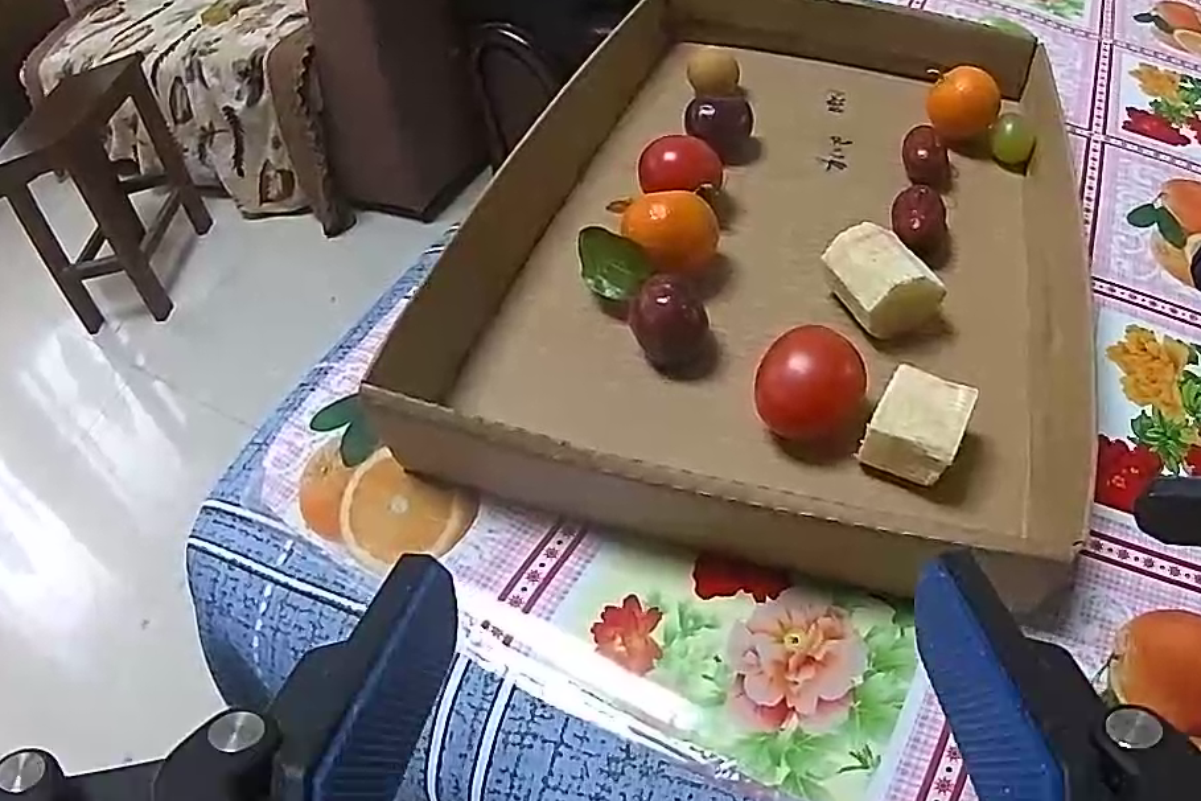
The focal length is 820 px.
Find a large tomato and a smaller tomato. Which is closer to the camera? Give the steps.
Large tomato: at (811, 385), depth ≈ 22.2 cm
Smaller tomato: at (679, 164), depth ≈ 29.1 cm
Comparison: 22.2 < 29.1
Closer to the camera: large tomato
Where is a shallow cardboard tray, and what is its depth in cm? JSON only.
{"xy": [1062, 332], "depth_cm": 24.0}
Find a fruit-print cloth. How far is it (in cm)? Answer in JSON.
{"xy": [805, 662], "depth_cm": 19.2}
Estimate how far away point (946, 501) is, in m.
0.221
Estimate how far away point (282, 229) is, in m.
1.570
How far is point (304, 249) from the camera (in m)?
1.516
